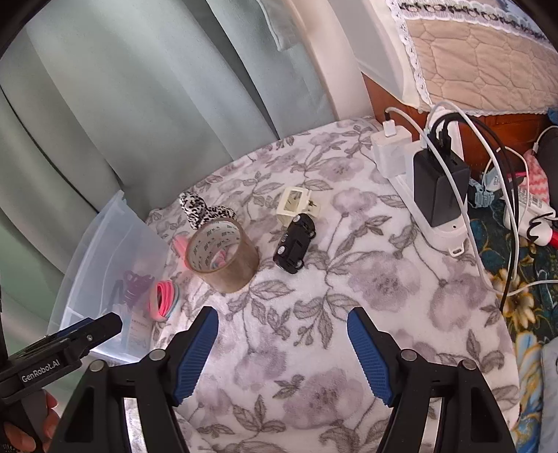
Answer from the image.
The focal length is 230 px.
[INFO] point <454, 325> observed depth (cm): 14.0
[INFO] point <403, 245> observed depth (cm): 21.4
[INFO] point <311, 354> observed depth (cm): 19.0
[INFO] point <387, 380> observed depth (cm): 5.7
[INFO] point <193, 249> observed depth (cm): 29.2
